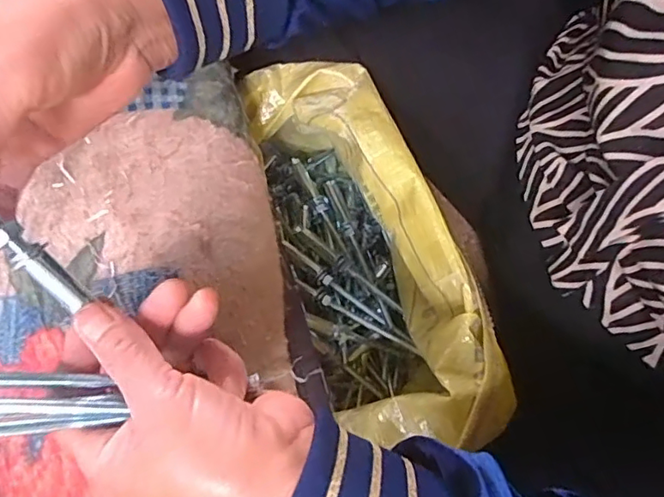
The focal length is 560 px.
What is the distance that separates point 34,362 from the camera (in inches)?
11.97

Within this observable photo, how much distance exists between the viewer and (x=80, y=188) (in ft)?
1.09

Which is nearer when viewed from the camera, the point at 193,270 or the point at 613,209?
the point at 613,209

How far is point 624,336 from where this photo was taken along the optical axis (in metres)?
0.33

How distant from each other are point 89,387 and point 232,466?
7.9 centimetres

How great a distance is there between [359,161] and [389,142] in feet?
0.09

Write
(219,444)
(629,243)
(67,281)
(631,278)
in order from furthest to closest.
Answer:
(631,278), (629,243), (67,281), (219,444)

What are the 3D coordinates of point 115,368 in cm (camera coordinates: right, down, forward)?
(-8.7, 4.8, 22.5)

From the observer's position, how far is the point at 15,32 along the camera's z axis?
0.21 m

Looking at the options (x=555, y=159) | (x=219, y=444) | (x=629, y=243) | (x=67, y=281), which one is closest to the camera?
(x=219, y=444)

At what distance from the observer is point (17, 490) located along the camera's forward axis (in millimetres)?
285

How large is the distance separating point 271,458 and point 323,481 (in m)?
0.02

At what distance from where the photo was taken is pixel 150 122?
0.34 meters

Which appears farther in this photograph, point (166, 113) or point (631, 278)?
point (166, 113)

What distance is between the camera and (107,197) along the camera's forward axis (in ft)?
1.08

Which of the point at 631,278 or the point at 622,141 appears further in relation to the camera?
the point at 631,278

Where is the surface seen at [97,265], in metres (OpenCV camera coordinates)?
(-0.132, 0.009, 0.316)

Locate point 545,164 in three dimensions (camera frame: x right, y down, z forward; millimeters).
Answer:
(133, -52, 349)

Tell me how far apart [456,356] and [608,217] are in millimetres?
112

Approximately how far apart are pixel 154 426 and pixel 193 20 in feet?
0.61

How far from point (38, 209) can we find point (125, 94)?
0.11 m

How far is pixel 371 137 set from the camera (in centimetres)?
37.3

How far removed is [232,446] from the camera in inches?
7.99
